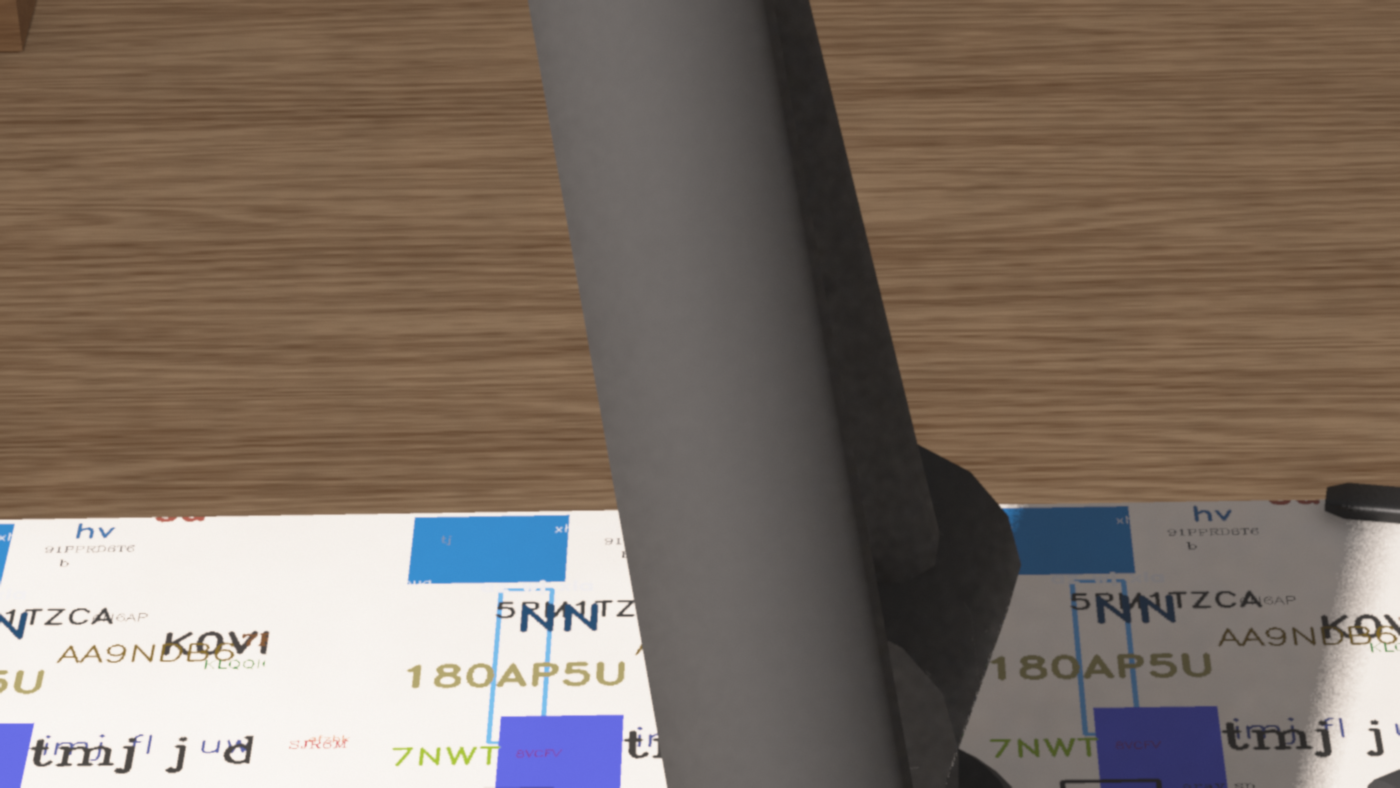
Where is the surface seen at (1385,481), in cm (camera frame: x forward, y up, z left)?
(291.2, -5.6, -43.9)

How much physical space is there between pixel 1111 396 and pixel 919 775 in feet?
6.255

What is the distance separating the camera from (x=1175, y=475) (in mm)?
2925

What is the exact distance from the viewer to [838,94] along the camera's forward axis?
3.331 m

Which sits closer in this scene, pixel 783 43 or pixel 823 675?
pixel 823 675

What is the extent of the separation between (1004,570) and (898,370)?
75 millimetres

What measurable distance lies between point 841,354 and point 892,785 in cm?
14.1

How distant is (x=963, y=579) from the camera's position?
1.122 meters

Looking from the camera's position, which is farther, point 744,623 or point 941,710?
point 941,710

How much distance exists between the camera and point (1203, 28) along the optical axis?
133.63 inches

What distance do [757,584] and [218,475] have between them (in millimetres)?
2027

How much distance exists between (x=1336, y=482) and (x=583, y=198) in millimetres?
1995

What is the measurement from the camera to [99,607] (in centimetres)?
131.8

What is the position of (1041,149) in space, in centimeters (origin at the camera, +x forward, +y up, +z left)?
(325.9, 17.5, -24.5)

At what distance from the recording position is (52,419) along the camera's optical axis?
301.4cm

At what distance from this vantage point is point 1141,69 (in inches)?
131.79

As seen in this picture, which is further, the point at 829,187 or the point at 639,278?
the point at 829,187

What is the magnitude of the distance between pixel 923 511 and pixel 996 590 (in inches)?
1.60

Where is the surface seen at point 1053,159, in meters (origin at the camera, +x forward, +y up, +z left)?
(3.247, 0.167, -0.252)

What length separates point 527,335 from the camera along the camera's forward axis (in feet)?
10.106

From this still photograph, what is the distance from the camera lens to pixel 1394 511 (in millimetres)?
1329
